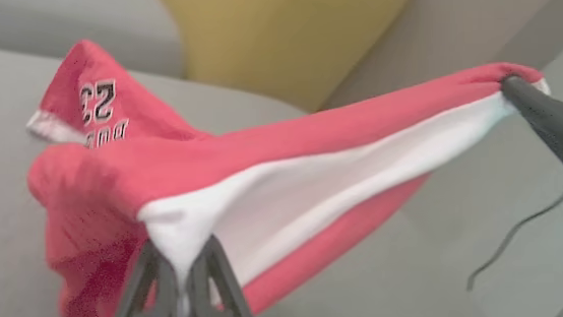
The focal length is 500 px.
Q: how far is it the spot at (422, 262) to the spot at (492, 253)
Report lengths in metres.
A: The distance from the spot at (422, 262) to the spot at (492, 253) is 0.455 metres.
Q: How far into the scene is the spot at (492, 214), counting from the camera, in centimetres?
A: The spot at (492, 214) sits 110.5 centimetres from the camera.
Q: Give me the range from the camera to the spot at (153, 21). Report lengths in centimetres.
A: The estimated depth of the spot at (153, 21) from the camera is 87.8 centimetres.
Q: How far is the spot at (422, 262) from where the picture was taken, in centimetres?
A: Looking through the camera, the spot at (422, 262) is about 70.9 centimetres away.
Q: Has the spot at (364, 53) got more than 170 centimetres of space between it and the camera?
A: no
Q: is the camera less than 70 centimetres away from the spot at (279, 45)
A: no
